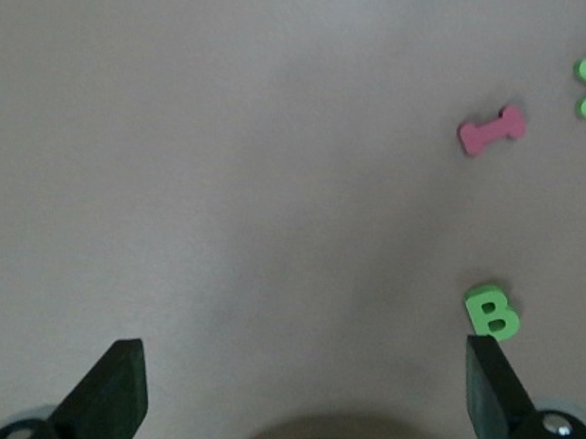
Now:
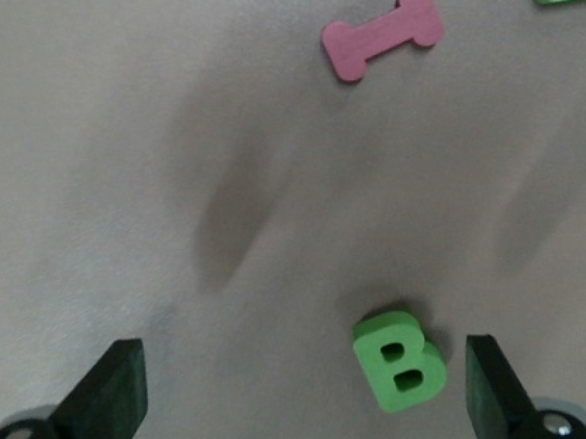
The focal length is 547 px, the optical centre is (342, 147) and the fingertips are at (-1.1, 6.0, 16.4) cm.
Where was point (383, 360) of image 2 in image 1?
[482, 312]
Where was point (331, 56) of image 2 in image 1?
[463, 142]
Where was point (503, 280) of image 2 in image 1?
[553, 271]
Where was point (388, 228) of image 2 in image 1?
[489, 236]
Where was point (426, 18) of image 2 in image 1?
[516, 123]
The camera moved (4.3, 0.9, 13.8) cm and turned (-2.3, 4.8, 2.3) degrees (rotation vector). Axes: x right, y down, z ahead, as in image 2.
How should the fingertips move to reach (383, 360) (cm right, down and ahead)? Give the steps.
Same point in image 1: (482, 312)
Lens distortion: small
With the camera's turn undone = (482, 312) rotated by (2.3, -4.8, -2.3) degrees = (439, 281)
Parallax in y = 281 − 360 = -79 px
Pixels from centre = 281 − 147 = 134 px
Depth = (focal length × move down − pixels from centre × move ahead) ÷ parallax = (547 × 0.9 − 134 × 13.8) ÷ (-79) = (492.3 − 1849.2) ÷ (-79) = -1356.9 ÷ (-79) = 17.2 cm
Right of the camera = (x − centre x) × depth ÷ focal length = (383 − 342) × 17.2 ÷ 547 = 1.3 cm
Down from the camera = (y − centre y) × depth ÷ focal length = (360 − 147) × 17.2 ÷ 547 = 6.7 cm
Offset = (right, down, depth) − fingertips = (1.3, 6.7, 17.2) − (-1.1, 6.0, 16.4) = (2.4, 0.7, 0.8) cm
If I closed now, would that point be between the fingertips? maybe
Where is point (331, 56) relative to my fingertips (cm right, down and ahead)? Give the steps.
Same point in image 1: (463, 142)
Lens distortion: small
With the camera's turn undone = (463, 142) rotated by (2.3, -4.8, -2.3) degrees = (415, 116)
Parallax in x = 415 − 331 = 84 px
Pixels from centre = 415 − 342 = 73 px
Depth = (focal length × move right − pixels from centre × move ahead) ÷ parallax = (547 × 4.3 − 73 × 13.8) ÷ 84 = (2352.1 − 1007.4) ÷ 84 = 1344.7 ÷ 84 = 16.0 cm
Right of the camera = (x − centre x) × depth ÷ focal length = (331 − 342) × 16.0 ÷ 547 = -0.3 cm
Down from the camera = (y − centre y) × depth ÷ focal length = (56 − 147) × 16.0 ÷ 547 = -2.7 cm
Offset = (right, down, depth) − fingertips = (-0.3, -2.7, 16.0) − (-1.1, 6.0, 16.4) = (0.8, -8.7, -0.4) cm
If I closed now, would that point be between the fingertips? no
